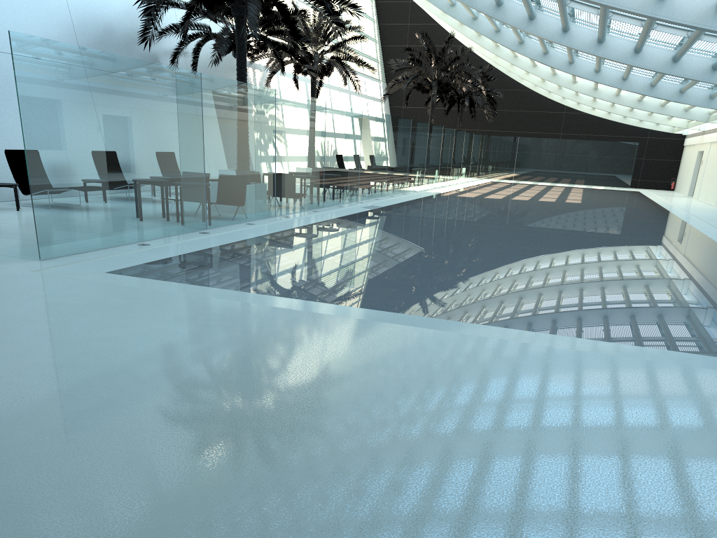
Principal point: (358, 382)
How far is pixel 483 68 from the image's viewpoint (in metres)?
37.5

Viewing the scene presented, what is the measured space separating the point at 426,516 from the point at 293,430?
112 cm

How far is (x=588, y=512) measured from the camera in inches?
118

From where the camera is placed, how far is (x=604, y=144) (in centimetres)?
3715

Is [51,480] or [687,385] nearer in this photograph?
[51,480]

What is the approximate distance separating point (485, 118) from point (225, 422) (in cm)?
4138

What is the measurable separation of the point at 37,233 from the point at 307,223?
652 cm

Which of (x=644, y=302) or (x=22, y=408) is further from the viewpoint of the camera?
(x=644, y=302)

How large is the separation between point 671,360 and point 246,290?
458 centimetres

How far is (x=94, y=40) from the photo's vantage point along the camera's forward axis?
1685 centimetres

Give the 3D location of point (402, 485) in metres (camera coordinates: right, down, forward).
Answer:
(0.23, 0.53, 3.14)

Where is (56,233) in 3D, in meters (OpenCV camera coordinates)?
(-4.03, -1.99, 8.15)

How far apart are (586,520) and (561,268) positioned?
7.57 metres

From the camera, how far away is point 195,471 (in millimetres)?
3171

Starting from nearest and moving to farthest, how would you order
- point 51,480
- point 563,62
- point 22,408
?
point 51,480 → point 22,408 → point 563,62

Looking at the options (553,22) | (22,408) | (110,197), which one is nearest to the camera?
(22,408)

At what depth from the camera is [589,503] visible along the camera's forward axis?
3.07 metres

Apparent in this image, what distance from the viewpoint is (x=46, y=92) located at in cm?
764

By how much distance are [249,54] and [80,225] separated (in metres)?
14.2

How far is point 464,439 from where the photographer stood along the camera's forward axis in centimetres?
368

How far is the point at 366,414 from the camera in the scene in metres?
3.95

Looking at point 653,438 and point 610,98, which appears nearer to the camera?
point 653,438

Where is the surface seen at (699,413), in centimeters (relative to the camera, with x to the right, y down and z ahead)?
(237, 22, 425)
